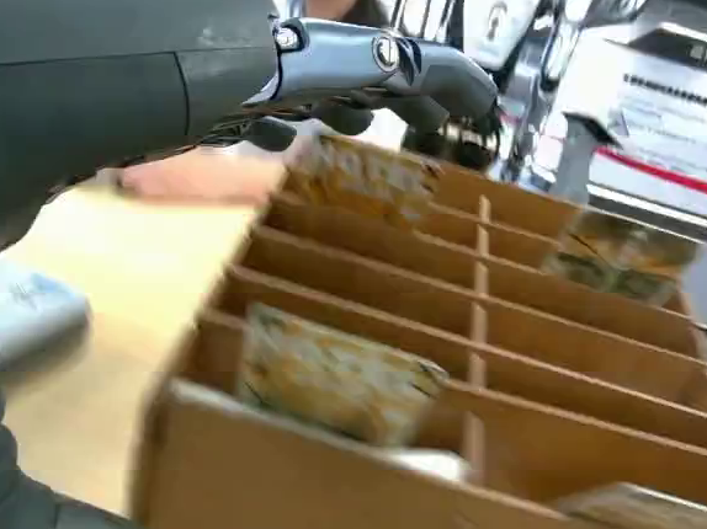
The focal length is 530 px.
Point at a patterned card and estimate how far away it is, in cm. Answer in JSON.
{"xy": [334, 375], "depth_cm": 15.0}
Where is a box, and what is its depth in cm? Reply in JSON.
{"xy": [322, 487], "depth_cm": 15.6}
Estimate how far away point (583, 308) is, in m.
0.228
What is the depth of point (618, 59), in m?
4.868
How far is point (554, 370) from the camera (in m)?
0.186
